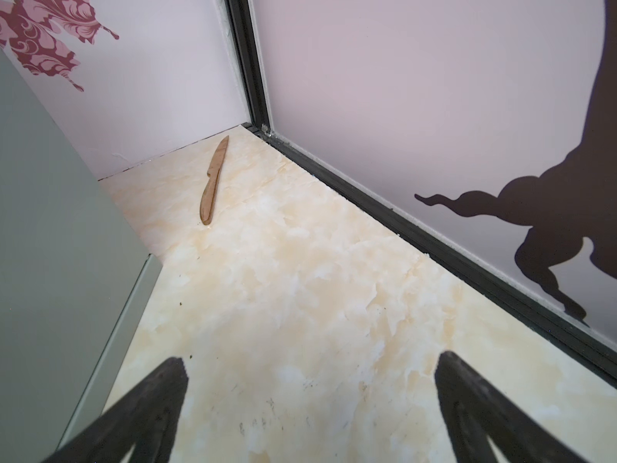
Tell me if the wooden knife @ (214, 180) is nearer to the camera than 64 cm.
Yes.
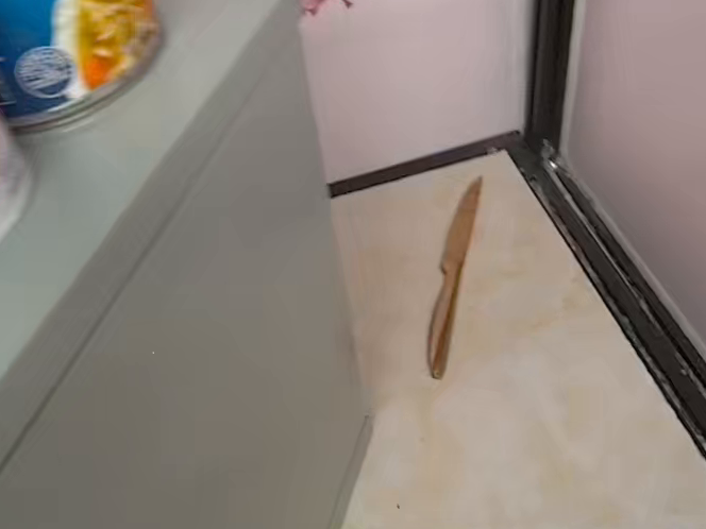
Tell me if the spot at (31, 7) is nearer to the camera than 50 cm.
Yes.
